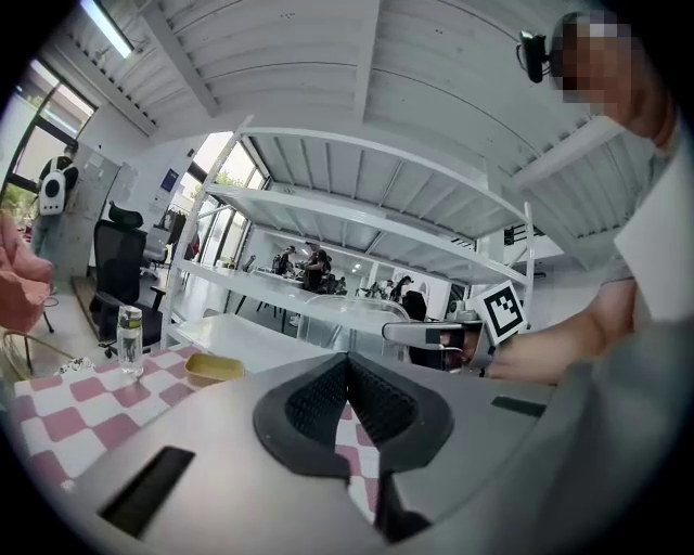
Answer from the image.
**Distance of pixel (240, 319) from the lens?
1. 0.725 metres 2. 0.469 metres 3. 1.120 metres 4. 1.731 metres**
3

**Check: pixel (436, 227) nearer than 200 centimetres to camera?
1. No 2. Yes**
2

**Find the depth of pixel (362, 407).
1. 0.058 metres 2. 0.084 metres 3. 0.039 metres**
2

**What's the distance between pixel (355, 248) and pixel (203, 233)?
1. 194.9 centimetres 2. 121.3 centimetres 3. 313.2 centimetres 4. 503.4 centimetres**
4

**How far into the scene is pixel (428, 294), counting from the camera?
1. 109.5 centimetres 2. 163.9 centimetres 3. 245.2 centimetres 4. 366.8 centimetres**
4

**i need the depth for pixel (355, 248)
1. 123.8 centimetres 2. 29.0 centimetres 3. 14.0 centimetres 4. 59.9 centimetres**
1

